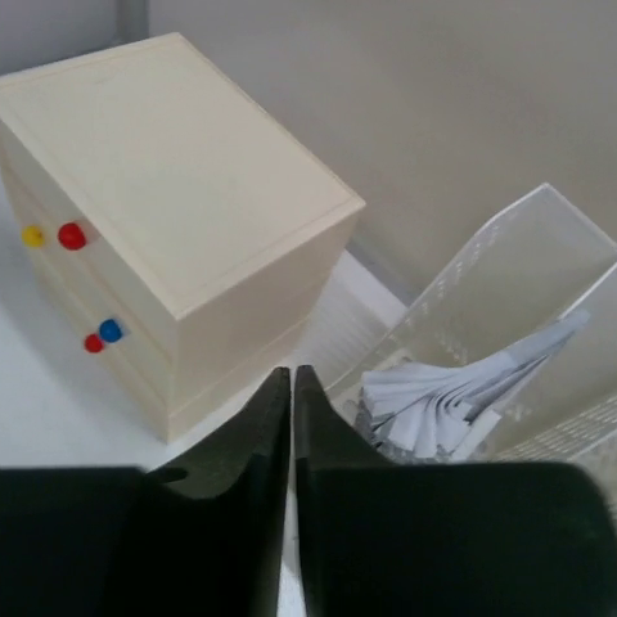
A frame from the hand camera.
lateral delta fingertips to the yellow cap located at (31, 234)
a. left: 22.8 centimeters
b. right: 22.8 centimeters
a. left: 22.8 centimeters
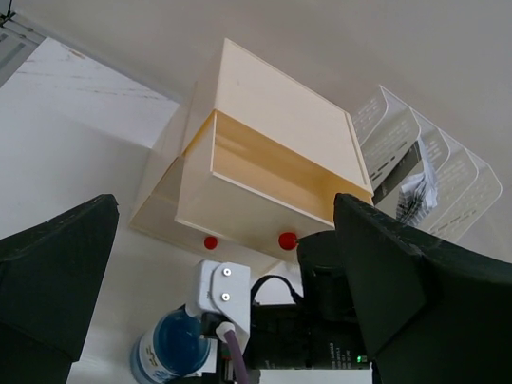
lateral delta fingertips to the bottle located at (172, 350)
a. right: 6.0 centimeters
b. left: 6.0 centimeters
b. left: 6.0 centimeters
